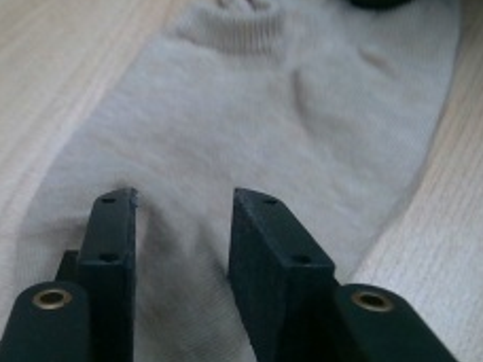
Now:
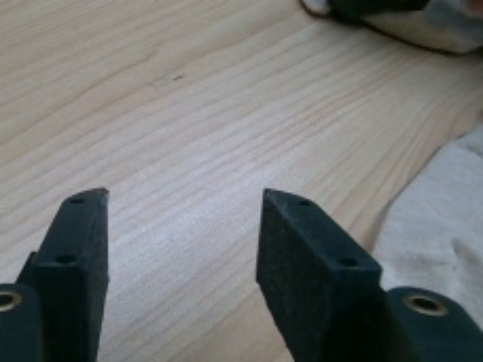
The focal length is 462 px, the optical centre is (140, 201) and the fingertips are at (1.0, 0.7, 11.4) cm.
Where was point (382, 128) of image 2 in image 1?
[75, 36]
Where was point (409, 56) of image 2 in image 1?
out of view
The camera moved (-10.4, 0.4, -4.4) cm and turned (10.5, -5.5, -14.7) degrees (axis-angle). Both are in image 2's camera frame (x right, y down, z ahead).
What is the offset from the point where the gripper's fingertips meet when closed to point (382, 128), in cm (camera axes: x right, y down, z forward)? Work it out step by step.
Same point in image 1: (75, 36)
Lens distortion: small
Corrected for the turn = (75, 36) rotated by (-10.5, 5.5, 14.7) degrees = (153, 121)
Shift in x = 153 − 382 = -229 px
Pixels from centre = 153 − 140 = 13 px
Depth = (focal length × move right − pixels from centre × move ahead) / shift = (462 × (-10.4) − 13 × (-4.4)) / (-229) = (-4804.8 − (-57.2)) / (-229) = -4747.6 / (-229) = 20.7 cm
Right of the camera ≈ 11.0 cm
Down from the camera ≈ -3.3 cm
Offset = (right, down, depth) − fingertips = (11.0, -3.3, 20.7) − (1.0, 0.7, 11.4) = (10.0, -4.0, 9.3) cm
If I closed now, would that point be between the fingertips? no
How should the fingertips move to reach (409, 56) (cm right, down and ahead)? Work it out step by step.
Same point in image 1: out of view, so can't triangulate
Depth ≈ 23.7 cm
Right of the camera ≈ 14.0 cm
Down from the camera ≈ -7.6 cm
Offset = (right, down, depth) − fingertips = (14.0, -7.6, 23.7) − (1.0, 0.7, 11.4) = (13.0, -8.3, 12.3) cm
If I closed now, would that point be between the fingertips? no
